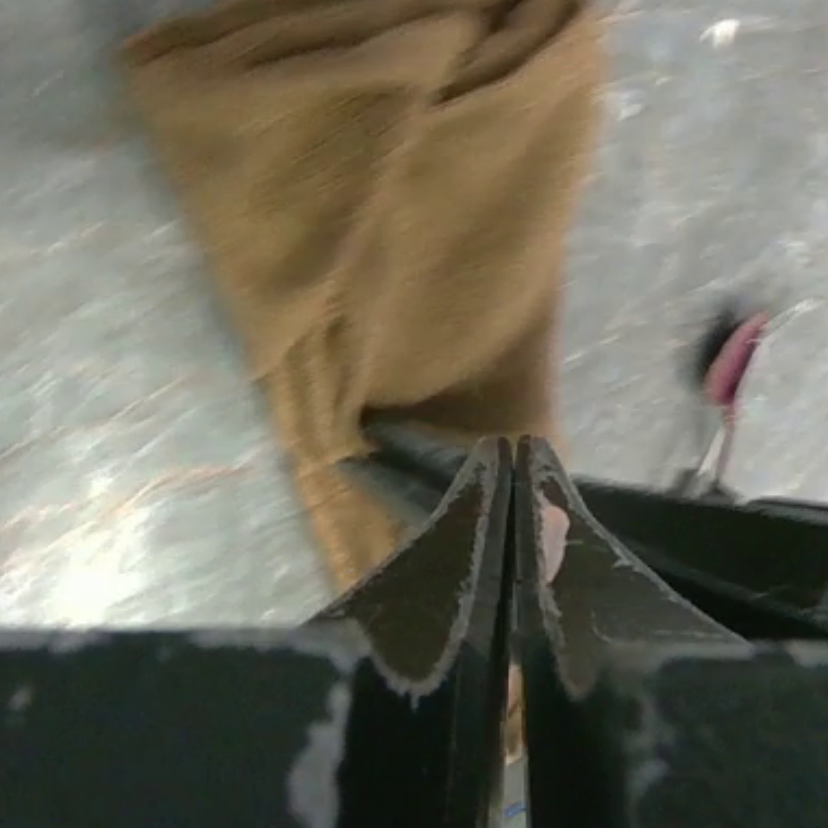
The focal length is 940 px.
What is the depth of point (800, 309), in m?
0.450
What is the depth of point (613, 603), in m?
0.081
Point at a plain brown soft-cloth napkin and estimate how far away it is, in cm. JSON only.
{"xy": [370, 101], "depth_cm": 15.3}
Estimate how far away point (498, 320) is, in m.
0.217
